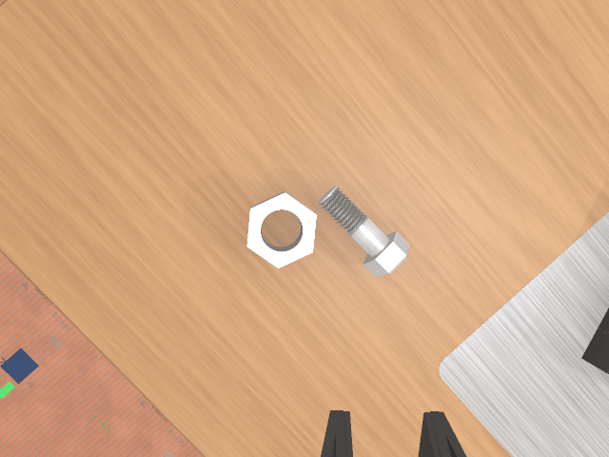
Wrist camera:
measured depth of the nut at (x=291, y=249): 33 centimeters
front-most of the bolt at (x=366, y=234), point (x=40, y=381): The bolt at (x=366, y=234)
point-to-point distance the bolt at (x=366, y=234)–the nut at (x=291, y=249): 5 centimeters
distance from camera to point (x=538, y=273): 36 centimeters
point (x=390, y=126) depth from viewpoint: 34 centimeters
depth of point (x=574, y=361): 37 centimeters
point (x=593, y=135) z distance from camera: 35 centimeters
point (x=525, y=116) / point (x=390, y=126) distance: 9 centimeters
